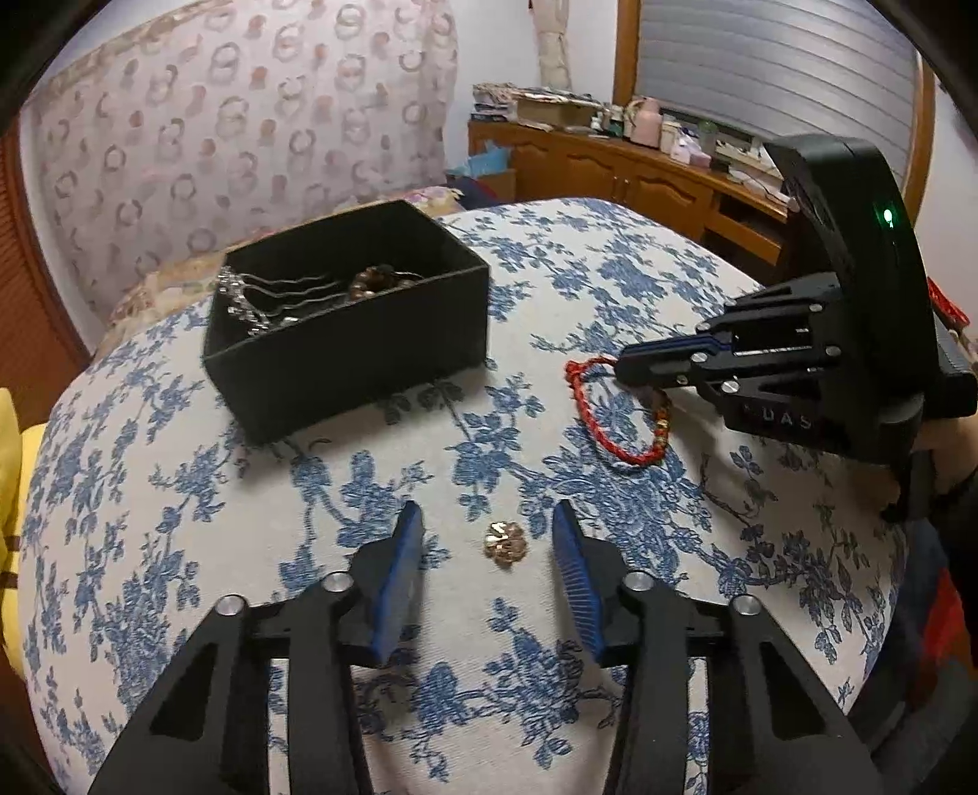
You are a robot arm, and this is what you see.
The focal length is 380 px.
Where would the small gold flower trinket be in the camera's coordinate system (x right, y down, z forward)? Give x, y, z in cm.
(0.6, 4.5, 12.9)
